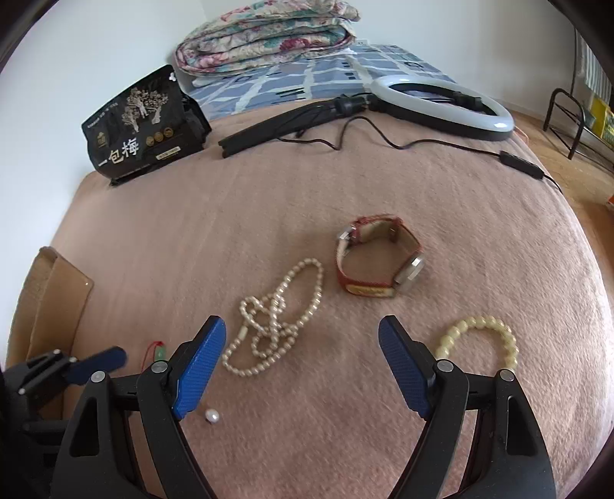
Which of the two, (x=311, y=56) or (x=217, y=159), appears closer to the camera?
(x=217, y=159)

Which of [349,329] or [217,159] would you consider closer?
[349,329]

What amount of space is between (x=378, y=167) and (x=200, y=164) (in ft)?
0.76

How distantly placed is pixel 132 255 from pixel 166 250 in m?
0.06

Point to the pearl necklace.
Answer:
[274, 321]

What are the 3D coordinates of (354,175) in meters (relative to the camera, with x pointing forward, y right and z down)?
(0.210, 0.049, -0.075)

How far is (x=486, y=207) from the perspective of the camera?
160 millimetres

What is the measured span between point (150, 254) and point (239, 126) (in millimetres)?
238

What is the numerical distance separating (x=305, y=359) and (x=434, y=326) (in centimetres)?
8.1

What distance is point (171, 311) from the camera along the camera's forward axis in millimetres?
165

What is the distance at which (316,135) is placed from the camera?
26.5 cm

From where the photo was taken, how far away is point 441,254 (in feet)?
0.48

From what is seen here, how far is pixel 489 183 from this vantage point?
17.4cm

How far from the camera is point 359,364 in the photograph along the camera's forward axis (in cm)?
12.1

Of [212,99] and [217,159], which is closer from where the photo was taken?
[217,159]

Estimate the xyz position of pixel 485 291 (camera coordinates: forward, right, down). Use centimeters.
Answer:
(12.4, 12.5, 2.5)

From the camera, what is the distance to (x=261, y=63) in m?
0.70

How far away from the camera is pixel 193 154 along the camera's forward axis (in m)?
0.31
